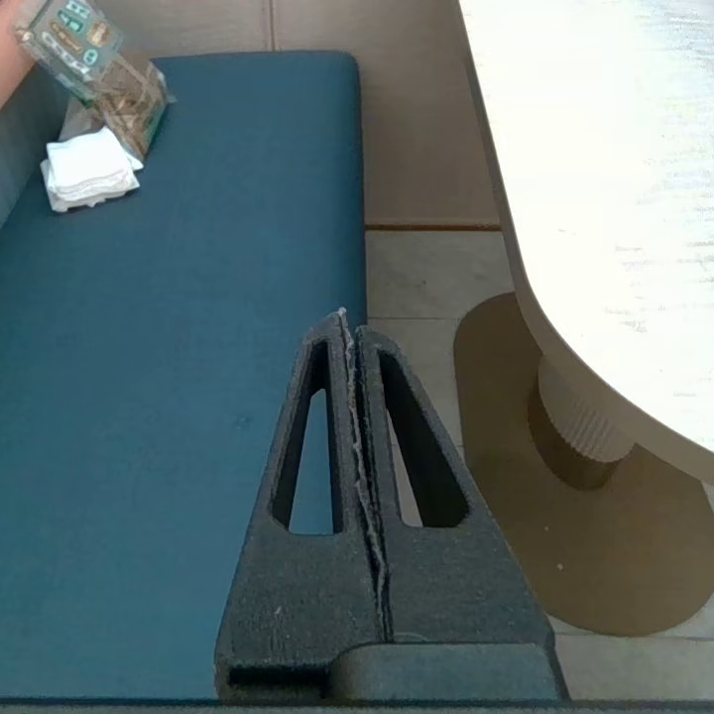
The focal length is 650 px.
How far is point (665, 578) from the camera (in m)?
1.07
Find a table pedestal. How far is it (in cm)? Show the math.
Location: (604, 514)
Edges: (457, 380), (691, 615)
Span in the image = √((691 − 457)² + (615 − 380)²) = 332 px
Actual span ≈ 58.3 cm
Distance from the camera = focal length × actual span ÷ span in the image = 650 × 58.3 ÷ 332 = 114.1 cm
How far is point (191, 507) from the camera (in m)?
0.67
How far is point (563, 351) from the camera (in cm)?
34.8
